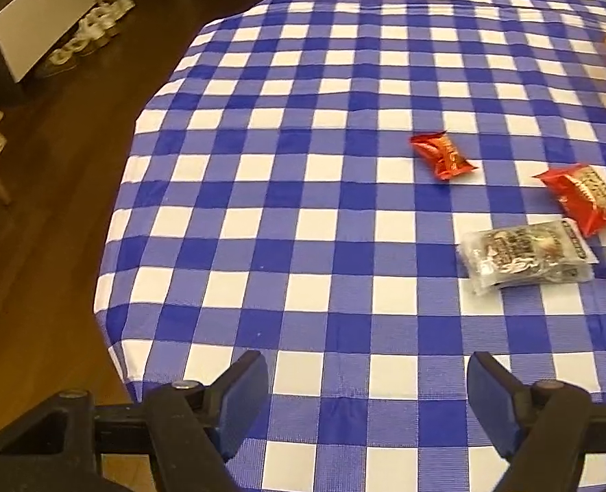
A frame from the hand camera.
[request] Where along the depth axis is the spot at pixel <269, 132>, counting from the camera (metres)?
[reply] Its depth is about 0.423 metres.
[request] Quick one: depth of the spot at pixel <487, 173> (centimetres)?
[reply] Roughly 37.1 centimetres.
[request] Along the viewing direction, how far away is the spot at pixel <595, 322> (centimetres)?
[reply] Maybe 28.4 centimetres.
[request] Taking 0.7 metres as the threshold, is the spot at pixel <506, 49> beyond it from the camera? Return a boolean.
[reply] False
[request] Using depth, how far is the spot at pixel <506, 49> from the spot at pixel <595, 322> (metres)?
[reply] Looks like 0.325 metres.
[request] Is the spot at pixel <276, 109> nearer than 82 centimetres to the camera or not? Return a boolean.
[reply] True
